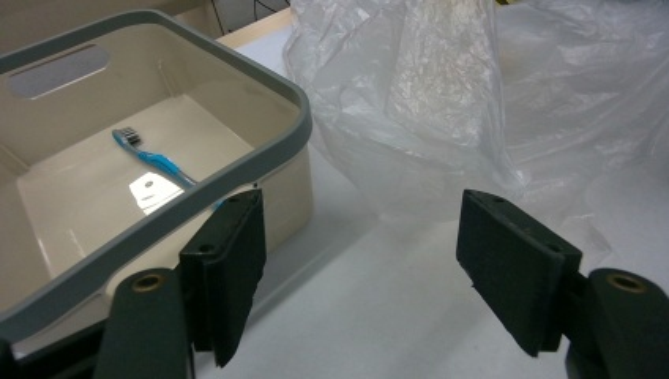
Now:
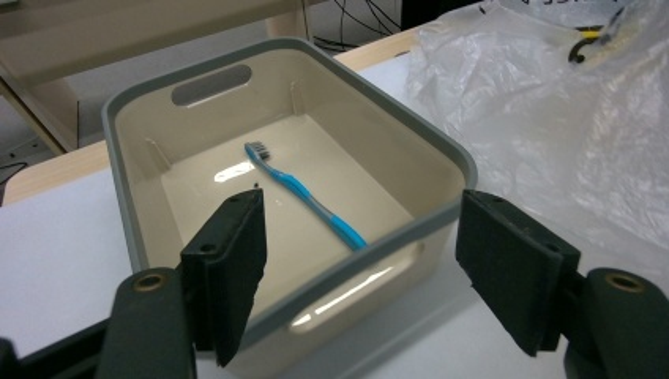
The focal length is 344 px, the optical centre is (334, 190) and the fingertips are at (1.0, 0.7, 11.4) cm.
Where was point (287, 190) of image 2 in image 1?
[158, 170]
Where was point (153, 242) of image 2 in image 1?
out of view
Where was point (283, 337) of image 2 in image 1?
[102, 298]
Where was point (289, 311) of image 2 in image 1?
[108, 267]
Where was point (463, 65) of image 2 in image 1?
[323, 19]
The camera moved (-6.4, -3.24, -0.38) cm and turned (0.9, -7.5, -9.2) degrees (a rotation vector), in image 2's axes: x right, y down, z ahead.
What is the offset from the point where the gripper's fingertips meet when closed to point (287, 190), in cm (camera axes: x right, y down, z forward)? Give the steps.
Match in image 1: (158, 170)
Lens distortion: small
Without the rotation = (158, 170) rotated by (-0.9, 7.5, 9.2) degrees = (216, 153)
Disparity in x = 216 - 287 = -71 px
Pixels from centre = 216 - 334 = -118 px
Depth = (focal length * move right - pixels from centre * move ahead) / disparity = (344 * (-6.4) - (-118) * (-0.38)) / (-71) = (-2201.6 - 44.84) / (-71) = -2246.44 / (-71) = 31.6 cm
Right of the camera = (x - centre x) * depth / focal length = (287 - 334) * 31.6 / 344 = -4.3 cm
Down from the camera = (y - centre y) * depth / focal length = (190 - 190) * 31.6 / 344 = 0.0 cm
Offset = (right, down, depth) - fingertips = (-4.3, 0.0, 31.6) - (1.0, 0.7, 11.4) = (-5.3, -0.7, 20.2) cm
Would the fingertips close on that exact spot? no
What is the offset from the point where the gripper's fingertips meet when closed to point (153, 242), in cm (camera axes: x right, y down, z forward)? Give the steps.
Match in image 1: out of view, so can't triangulate
Estimated depth ≈ 21.5 cm
Right of the camera = (x - centre x) * depth / focal length = (153 - 334) * 21.5 / 344 = -11.3 cm
Down from the camera = (y - centre y) * depth / focal length = (242 - 190) * 21.5 / 344 = 3.2 cm
Offset = (right, down, depth) - fingertips = (-11.3, 3.2, 21.5) - (1.0, 0.7, 11.4) = (-12.3, 2.5, 10.1) cm
Would the fingertips close on that exact spot? no
